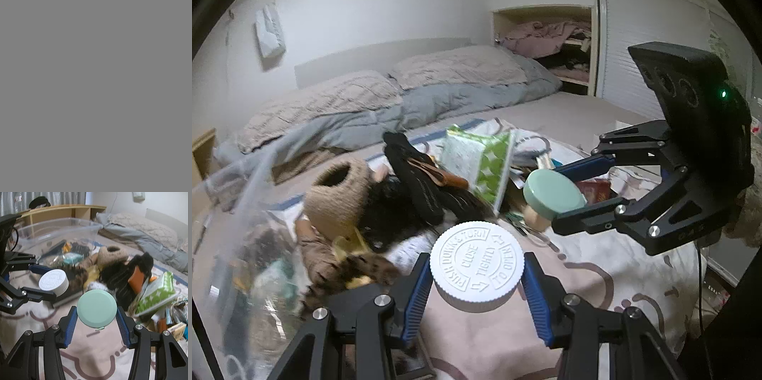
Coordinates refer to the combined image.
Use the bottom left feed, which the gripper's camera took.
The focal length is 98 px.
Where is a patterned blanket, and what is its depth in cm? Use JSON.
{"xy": [96, 356], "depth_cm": 17.9}
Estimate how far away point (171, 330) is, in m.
0.17
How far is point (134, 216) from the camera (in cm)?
73.2
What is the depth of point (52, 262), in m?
0.34
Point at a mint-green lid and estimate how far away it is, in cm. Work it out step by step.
Position in the image: (96, 311)
Opposite edges: (82, 322), (110, 294)
Apparent size = √((110 - 82)² + (322 - 294)²) = 40 px
True size ≈ 4.7 cm
Distance = focal length · true size / apparent size = 98 · 4.7 / 40 = 11.5 cm
